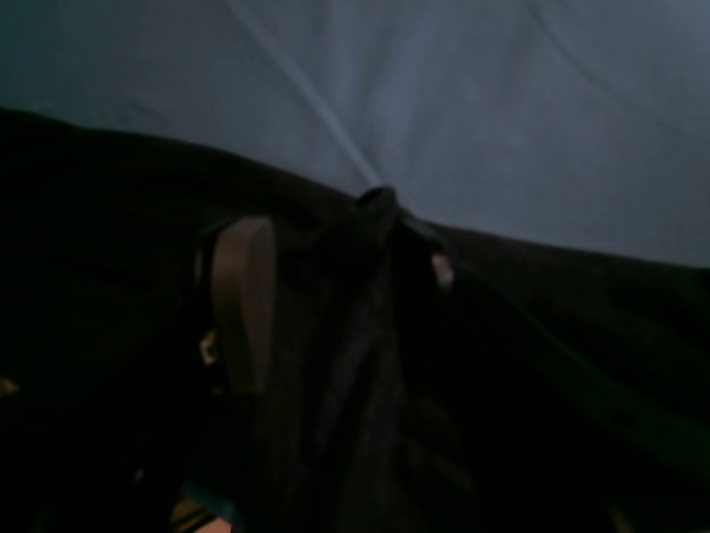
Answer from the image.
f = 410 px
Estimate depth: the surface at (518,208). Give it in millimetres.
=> Close to 217 mm.
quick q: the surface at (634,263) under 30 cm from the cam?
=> Yes
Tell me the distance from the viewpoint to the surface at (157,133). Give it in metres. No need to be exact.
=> The surface at (157,133) sits about 0.31 m away.
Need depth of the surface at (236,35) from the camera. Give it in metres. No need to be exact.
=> Somewhere near 0.31 m.
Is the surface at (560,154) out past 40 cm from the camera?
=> No
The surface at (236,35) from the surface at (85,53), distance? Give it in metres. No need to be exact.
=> Roughly 0.17 m in a straight line.
